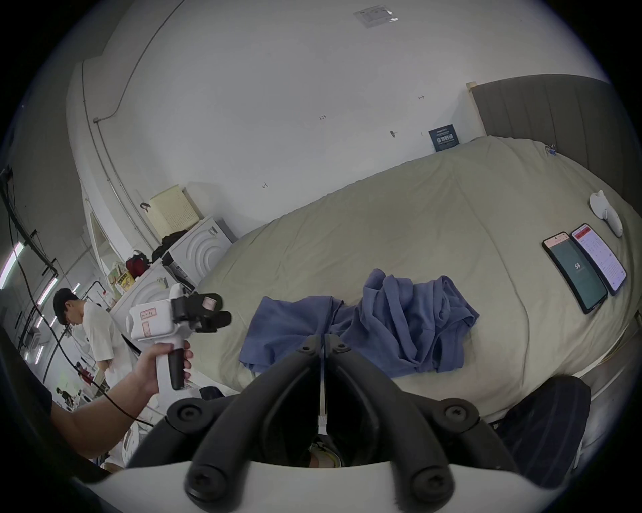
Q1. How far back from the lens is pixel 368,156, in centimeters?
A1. Relative to the camera, pixel 368,156 sits at a depth of 105.9 centimeters.

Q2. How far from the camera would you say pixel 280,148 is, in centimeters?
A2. The distance from the camera to pixel 280,148 is 115.0 centimeters.

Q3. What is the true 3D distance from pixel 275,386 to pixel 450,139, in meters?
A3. From pixel 275,386 to pixel 450,139 it is 1.362 meters.

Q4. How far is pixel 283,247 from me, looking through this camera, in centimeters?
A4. Pixel 283,247 has a depth from the camera of 78.4 centimeters.

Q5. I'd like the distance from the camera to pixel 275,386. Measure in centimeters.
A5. The depth of pixel 275,386 is 5.9 centimeters.

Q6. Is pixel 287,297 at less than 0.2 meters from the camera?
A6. no

